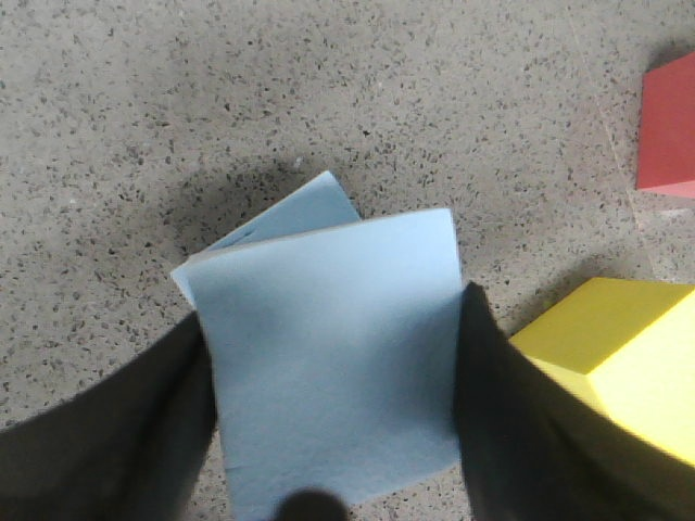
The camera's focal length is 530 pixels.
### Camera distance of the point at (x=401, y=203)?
The camera is 24.2 centimetres from the point at (x=401, y=203).

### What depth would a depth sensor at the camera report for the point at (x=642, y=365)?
I'd estimate 19.4 centimetres.

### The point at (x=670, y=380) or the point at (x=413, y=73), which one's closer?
I'd say the point at (x=670, y=380).

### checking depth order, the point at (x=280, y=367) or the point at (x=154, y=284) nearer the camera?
The point at (x=280, y=367) is the nearer one.

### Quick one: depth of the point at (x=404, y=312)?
It's 11.4 centimetres away.

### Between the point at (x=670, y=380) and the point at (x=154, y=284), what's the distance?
About 20.1 centimetres.

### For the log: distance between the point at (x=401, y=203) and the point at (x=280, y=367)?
Roughly 14.5 centimetres.

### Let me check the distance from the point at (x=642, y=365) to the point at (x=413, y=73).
15.2 centimetres or so.

